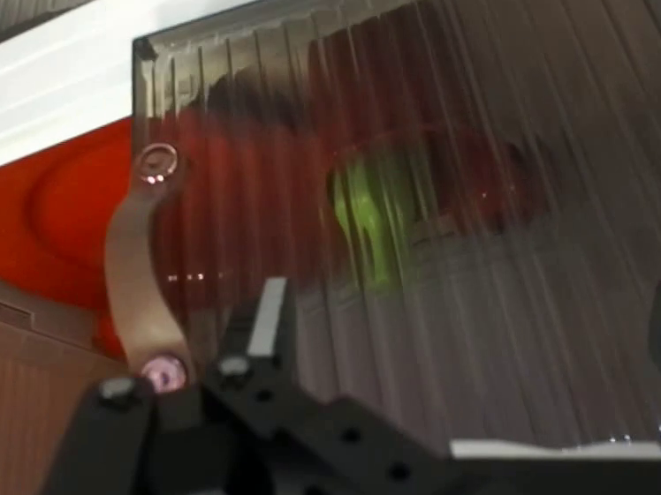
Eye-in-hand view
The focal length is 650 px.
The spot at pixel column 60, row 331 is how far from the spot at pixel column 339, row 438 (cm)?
46.2

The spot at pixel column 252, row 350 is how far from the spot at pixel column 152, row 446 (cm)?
2.8

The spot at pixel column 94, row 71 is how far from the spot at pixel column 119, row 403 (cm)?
23.3

